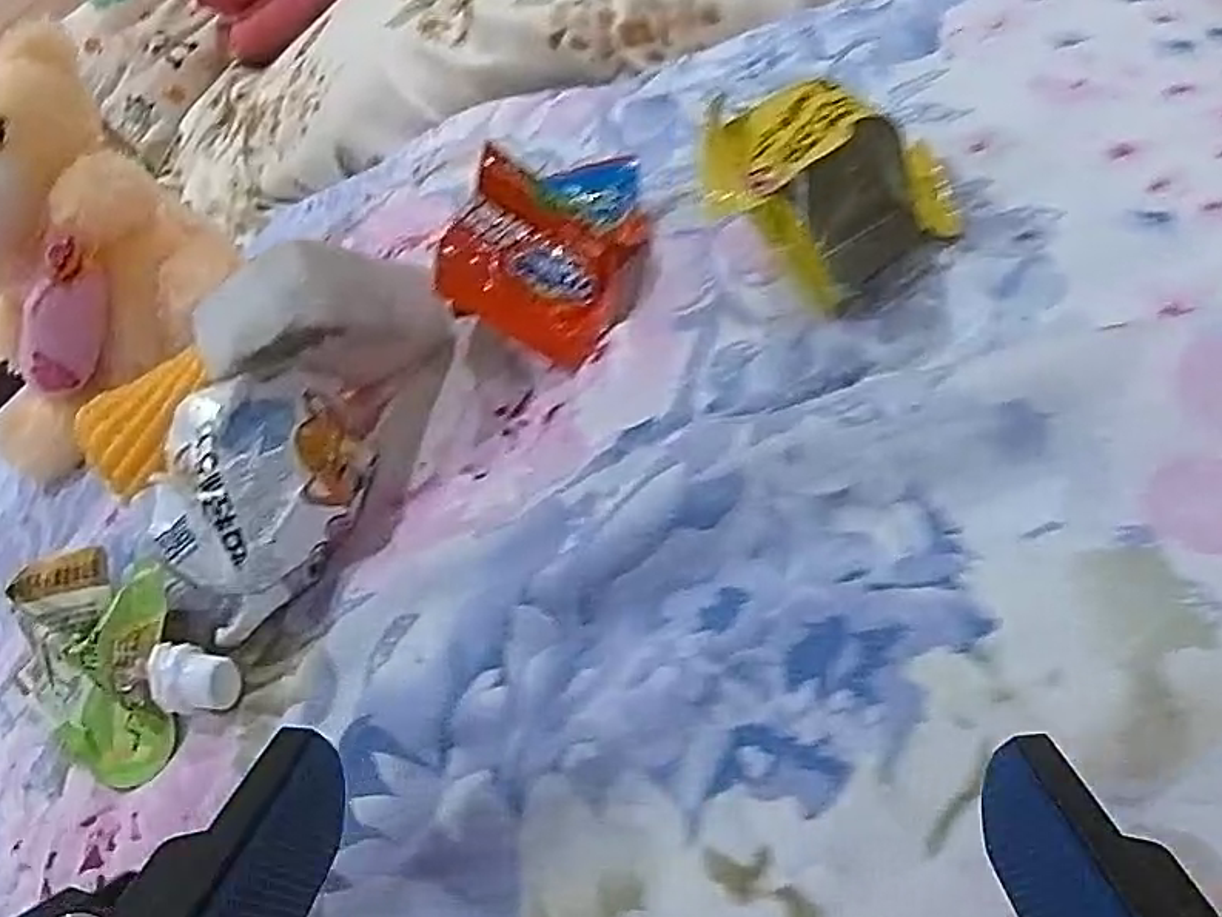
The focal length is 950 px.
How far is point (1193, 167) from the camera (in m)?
0.199
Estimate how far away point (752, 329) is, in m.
0.239
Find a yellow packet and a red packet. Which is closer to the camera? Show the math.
Yellow packet: at (829, 185), depth ≈ 20.2 cm
Red packet: at (546, 250), depth ≈ 27.3 cm
Comparison: 20.2 < 27.3
Closer: yellow packet
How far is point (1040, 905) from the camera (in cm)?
9.2
